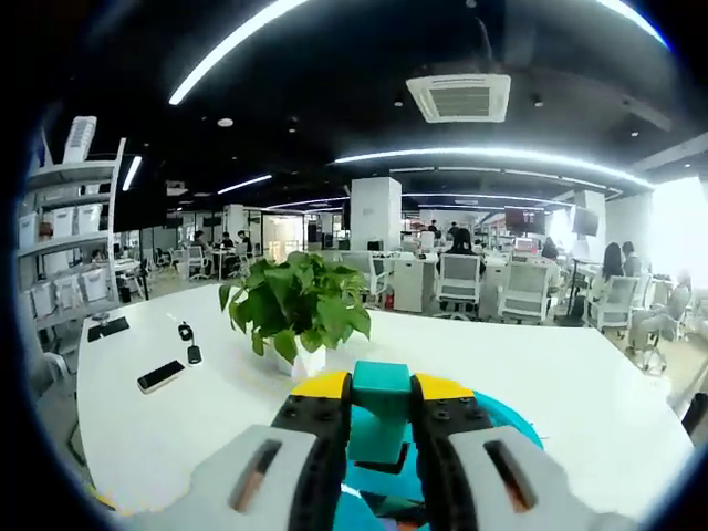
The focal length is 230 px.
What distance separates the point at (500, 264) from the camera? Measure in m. 2.628 m.
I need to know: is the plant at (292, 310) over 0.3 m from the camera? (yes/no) Yes.
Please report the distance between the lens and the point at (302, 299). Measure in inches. 18.3 in.
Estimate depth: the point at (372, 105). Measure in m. 2.267 m.
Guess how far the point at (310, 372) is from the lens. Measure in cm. 53.1 cm.
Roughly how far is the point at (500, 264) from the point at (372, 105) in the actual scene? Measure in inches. 99.2 in.
